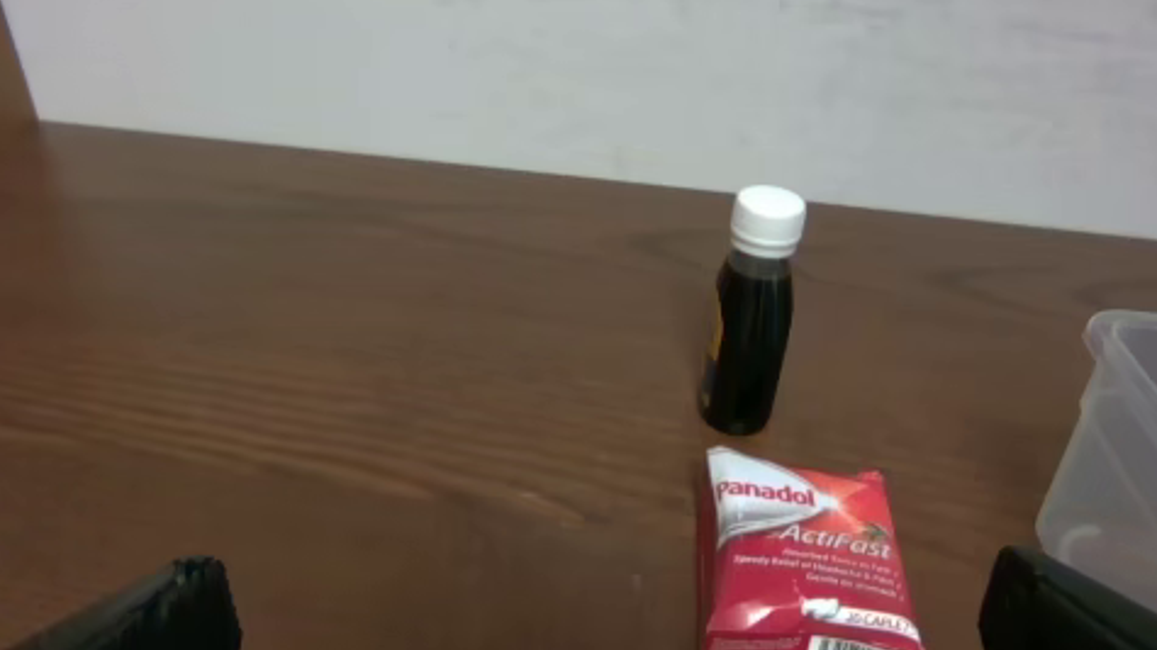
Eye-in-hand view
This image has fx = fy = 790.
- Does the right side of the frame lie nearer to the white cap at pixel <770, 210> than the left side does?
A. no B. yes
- B
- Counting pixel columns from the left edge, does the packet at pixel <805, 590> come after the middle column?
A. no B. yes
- B
